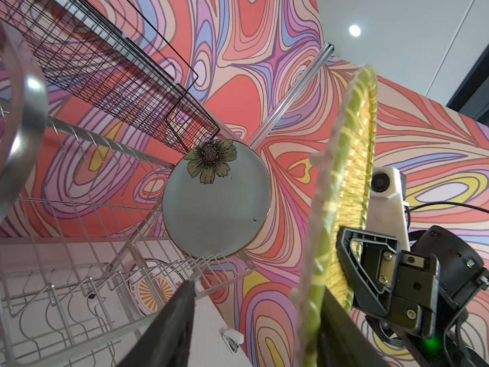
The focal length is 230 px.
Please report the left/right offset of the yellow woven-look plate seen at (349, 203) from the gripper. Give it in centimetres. Around 8.2 centimetres right.
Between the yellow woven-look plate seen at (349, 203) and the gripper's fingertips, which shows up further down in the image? The gripper's fingertips are further down in the image.
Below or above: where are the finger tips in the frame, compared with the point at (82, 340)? The finger tips appear above the point at (82, 340) in the frame.
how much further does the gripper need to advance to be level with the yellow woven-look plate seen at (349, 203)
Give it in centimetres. The yellow woven-look plate seen at (349, 203) is 9.1 centimetres ahead.
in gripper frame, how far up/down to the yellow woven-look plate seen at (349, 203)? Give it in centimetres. In gripper coordinates, the vertical correction needed to align with the yellow woven-look plate seen at (349, 203) is 2.2 centimetres down.
